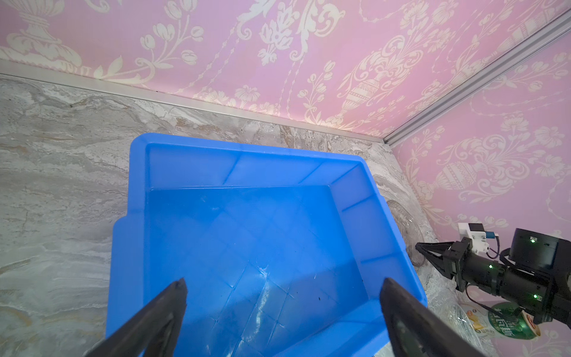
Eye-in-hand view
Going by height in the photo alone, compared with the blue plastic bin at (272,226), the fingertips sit lower.
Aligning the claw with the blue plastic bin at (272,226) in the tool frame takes 0.6 inches left and 4.9 inches down.
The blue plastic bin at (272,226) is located 9.0 inches from the end effector's fingertips.
